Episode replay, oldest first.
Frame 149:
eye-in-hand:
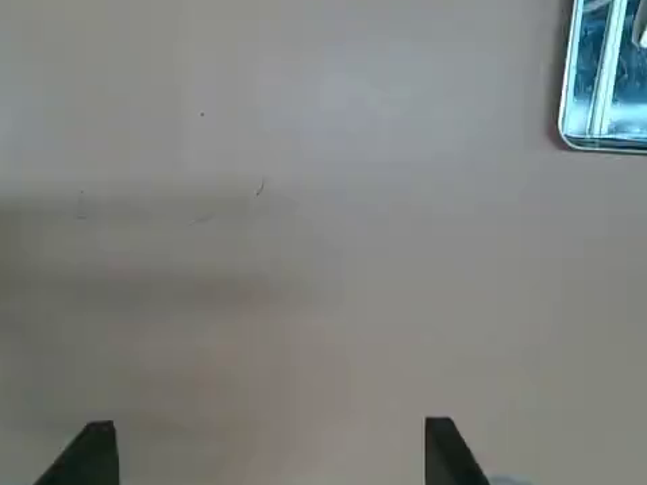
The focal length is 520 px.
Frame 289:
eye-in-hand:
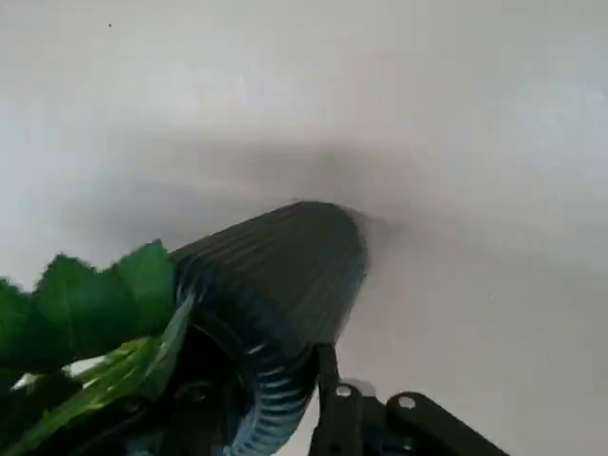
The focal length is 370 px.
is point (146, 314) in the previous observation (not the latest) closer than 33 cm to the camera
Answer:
No.
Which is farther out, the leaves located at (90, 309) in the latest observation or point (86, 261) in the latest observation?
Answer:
point (86, 261) in the latest observation
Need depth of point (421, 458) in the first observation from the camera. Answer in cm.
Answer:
62.9
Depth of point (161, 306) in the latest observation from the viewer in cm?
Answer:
12.4
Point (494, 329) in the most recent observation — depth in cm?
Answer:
28.5
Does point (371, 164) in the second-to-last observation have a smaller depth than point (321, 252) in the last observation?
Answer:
No.
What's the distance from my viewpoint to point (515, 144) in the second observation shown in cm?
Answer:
25.4
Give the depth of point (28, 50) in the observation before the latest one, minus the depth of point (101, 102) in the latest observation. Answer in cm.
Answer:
15.1
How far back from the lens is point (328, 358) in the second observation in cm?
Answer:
13.5
